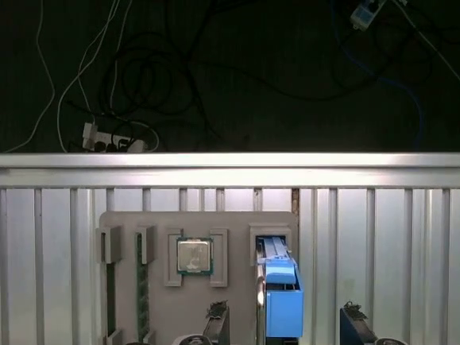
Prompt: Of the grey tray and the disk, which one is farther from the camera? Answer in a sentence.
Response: I'd go with the grey tray.

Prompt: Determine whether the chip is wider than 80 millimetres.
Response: no

